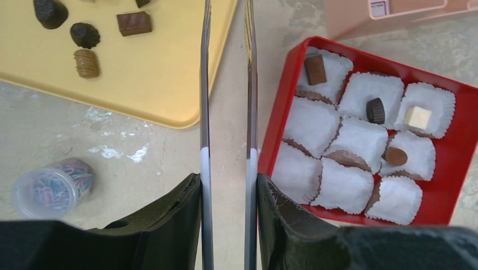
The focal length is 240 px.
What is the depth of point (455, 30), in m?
0.341
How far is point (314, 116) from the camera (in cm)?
31.4
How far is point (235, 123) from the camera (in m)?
0.320
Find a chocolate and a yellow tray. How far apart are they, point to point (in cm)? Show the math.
Chocolate: at (133, 22), depth ≈ 27.3 cm
Yellow tray: at (145, 87), depth ≈ 29.9 cm
Gap across the image ≈ 7.0 cm
Depth gap = 29.9 - 27.3 = 2.6 cm
Total distance = √(gap across the image² + depth gap²) = √(7.0² + 2.6²) = 7.5 cm
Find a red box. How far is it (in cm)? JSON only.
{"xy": [455, 145], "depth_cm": 31.9}
